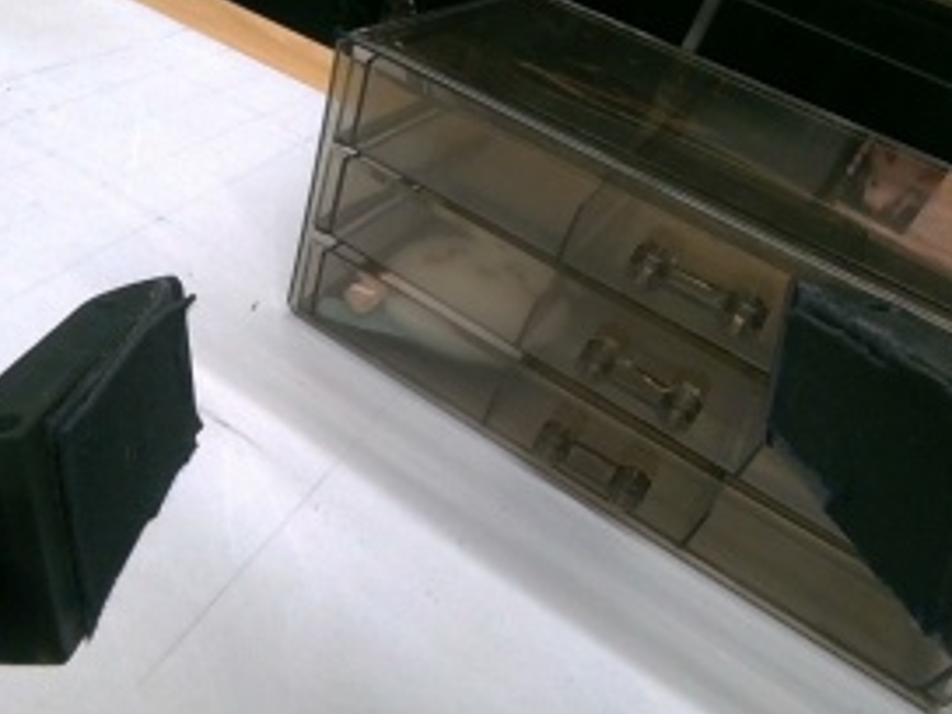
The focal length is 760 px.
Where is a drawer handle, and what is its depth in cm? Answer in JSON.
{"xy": [673, 393], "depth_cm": 20.5}
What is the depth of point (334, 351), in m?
0.265
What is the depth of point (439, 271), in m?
0.234
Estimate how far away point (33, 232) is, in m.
0.273
